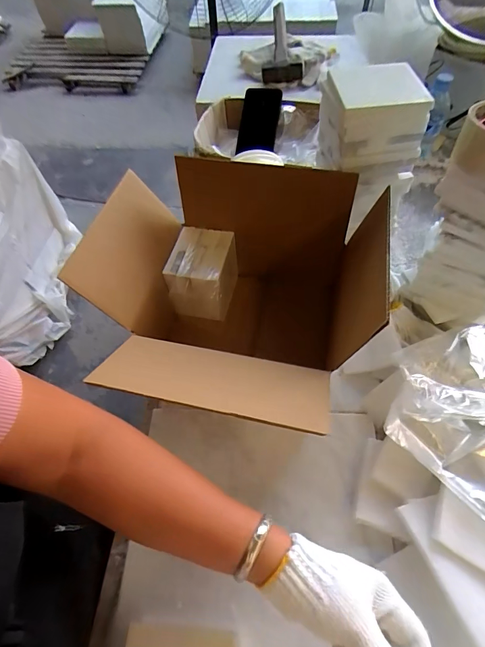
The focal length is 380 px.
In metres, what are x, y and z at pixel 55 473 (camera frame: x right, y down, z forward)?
(-0.153, 0.123, 0.314)

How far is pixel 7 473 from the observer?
0.31m

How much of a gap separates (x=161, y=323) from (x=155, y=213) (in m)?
0.16

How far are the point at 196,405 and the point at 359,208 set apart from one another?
36.7 cm

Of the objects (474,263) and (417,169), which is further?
(417,169)

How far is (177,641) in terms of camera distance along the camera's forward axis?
1.150 ft

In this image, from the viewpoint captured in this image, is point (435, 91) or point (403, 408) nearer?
point (403, 408)

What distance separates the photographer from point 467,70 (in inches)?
27.08

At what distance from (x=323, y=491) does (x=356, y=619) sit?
18.0 cm

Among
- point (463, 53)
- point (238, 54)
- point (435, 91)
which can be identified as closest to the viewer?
point (463, 53)

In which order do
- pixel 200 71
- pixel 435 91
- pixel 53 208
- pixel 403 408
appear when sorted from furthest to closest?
1. pixel 200 71
2. pixel 53 208
3. pixel 435 91
4. pixel 403 408

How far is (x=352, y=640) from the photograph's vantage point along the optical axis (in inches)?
11.20

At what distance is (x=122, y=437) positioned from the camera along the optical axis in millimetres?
338

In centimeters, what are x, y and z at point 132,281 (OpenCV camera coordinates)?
(-14.5, -5.6, 50.6)

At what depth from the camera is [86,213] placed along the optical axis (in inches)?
73.69

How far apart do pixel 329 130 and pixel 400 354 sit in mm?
309

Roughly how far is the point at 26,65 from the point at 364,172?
8.385 feet

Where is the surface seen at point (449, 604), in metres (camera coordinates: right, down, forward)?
(0.198, 0.269, 0.364)

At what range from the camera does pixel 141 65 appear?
76.56 inches

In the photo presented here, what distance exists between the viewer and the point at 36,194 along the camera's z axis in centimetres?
146.3

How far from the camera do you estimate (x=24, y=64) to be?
86.80 inches

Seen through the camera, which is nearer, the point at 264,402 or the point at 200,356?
the point at 264,402

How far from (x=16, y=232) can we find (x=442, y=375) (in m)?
1.42
